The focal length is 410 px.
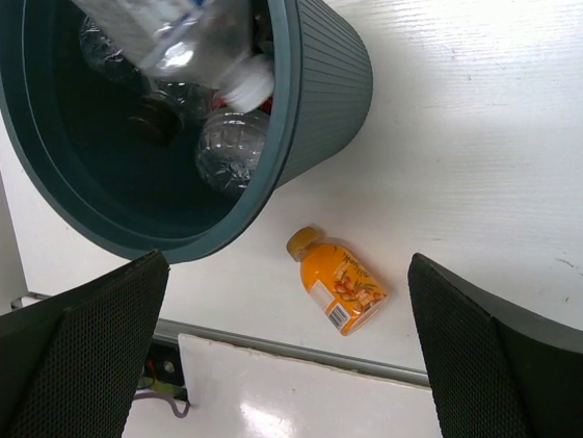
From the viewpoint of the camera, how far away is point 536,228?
0.367 m

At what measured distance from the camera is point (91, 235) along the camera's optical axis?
0.937 ft

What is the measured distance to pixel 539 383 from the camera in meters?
0.065

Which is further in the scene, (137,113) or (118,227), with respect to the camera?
(118,227)

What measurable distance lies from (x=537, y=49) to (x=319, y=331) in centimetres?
37.5

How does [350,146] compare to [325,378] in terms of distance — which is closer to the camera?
[350,146]

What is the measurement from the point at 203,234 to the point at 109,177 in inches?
5.38

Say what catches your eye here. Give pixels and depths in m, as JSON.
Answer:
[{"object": "orange bottle", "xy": [340, 287], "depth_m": 0.404}, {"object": "bin", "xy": [319, 74], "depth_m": 0.245}, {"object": "metal rail", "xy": [284, 352], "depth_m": 0.545}]

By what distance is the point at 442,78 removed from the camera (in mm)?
372

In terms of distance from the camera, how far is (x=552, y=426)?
0.064m

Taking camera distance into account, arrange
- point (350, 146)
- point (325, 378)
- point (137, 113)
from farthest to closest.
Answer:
point (325, 378)
point (350, 146)
point (137, 113)

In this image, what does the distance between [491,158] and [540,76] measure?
0.259 feet

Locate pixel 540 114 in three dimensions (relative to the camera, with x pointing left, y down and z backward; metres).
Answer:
(-0.217, -0.090, -0.343)

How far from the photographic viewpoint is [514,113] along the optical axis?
1.155ft

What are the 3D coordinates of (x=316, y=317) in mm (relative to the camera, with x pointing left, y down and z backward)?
(-31, 122, -505)

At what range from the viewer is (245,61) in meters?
0.223

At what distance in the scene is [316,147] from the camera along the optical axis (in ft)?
0.973

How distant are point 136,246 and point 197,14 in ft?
0.482
